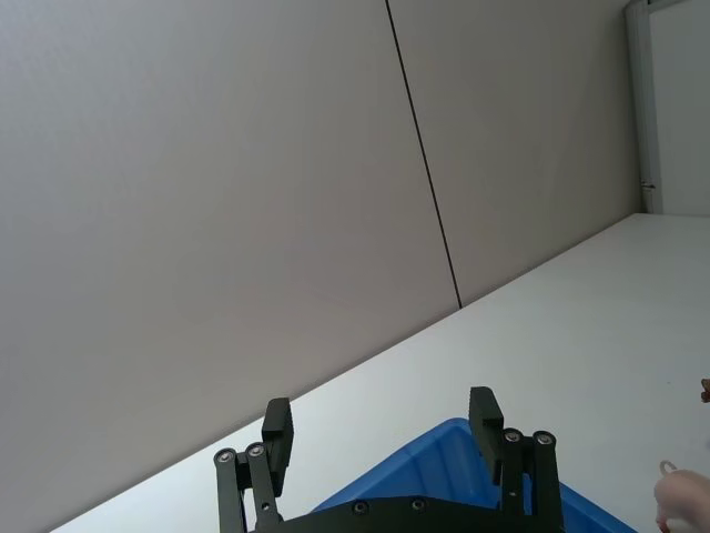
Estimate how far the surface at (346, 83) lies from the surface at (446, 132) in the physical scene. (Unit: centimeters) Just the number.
15.5
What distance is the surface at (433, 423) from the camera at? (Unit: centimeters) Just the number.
44.4
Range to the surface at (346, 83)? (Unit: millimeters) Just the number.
522
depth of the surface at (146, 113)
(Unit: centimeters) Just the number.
42.9
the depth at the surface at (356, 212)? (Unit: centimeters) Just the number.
55.0
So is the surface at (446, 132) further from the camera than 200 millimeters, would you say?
Yes
